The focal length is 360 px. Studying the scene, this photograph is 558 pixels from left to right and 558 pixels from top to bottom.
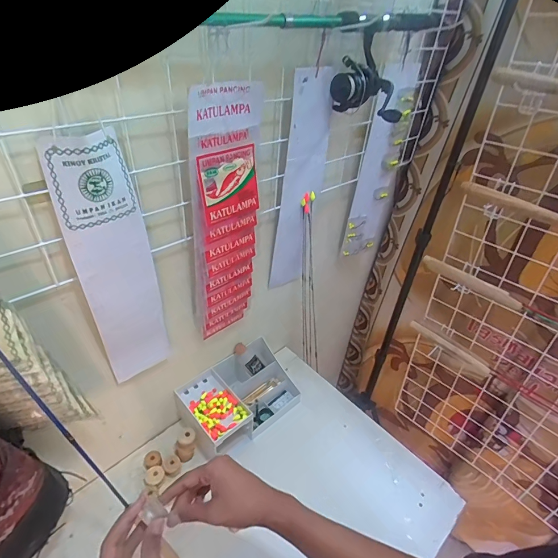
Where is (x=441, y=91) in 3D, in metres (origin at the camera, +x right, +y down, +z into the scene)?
(0.349, -0.405, 0.767)

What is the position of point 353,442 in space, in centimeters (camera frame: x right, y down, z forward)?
(15.5, 34.0, 74.0)

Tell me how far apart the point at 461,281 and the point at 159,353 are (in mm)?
610

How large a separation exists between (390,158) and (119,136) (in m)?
0.56

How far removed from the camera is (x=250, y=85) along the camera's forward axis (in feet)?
1.53

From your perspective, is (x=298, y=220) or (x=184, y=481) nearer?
(x=184, y=481)

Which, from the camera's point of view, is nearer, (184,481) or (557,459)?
(184,481)

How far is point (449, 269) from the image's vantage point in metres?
0.74

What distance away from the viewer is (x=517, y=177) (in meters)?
0.72

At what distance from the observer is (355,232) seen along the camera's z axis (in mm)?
851

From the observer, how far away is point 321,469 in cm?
71.6

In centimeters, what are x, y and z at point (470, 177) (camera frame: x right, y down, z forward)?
(35.9, -19.1, 67.0)

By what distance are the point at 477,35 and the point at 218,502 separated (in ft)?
2.97

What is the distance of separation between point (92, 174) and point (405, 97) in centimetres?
58.9

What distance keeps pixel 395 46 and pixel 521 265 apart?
463 millimetres

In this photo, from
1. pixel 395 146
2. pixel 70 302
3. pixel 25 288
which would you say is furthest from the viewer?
pixel 395 146

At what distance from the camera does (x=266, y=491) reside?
423 millimetres

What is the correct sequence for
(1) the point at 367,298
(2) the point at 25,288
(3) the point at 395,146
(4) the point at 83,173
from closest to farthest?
(4) the point at 83,173 < (2) the point at 25,288 < (3) the point at 395,146 < (1) the point at 367,298

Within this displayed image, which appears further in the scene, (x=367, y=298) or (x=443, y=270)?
(x=367, y=298)

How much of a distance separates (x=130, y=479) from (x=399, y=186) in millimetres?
900

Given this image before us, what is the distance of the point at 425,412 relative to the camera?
100.7 cm

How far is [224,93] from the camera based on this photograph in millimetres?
455

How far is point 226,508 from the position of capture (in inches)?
15.96
